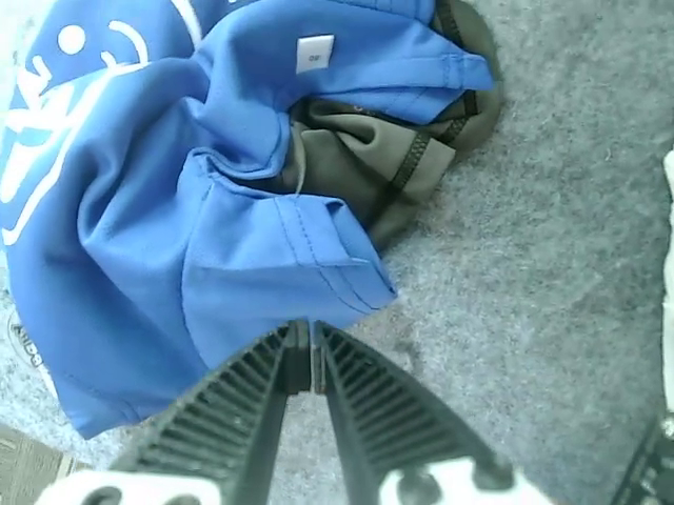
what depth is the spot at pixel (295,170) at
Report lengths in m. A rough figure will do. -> 0.18 meters.
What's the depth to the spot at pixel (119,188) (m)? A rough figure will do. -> 0.17 meters.
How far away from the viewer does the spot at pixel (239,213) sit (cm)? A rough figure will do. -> 17 centimeters.
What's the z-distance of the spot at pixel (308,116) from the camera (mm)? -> 210 millimeters.
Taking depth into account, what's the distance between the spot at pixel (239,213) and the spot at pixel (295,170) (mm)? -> 29 millimeters.
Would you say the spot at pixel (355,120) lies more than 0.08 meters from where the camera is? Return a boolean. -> True
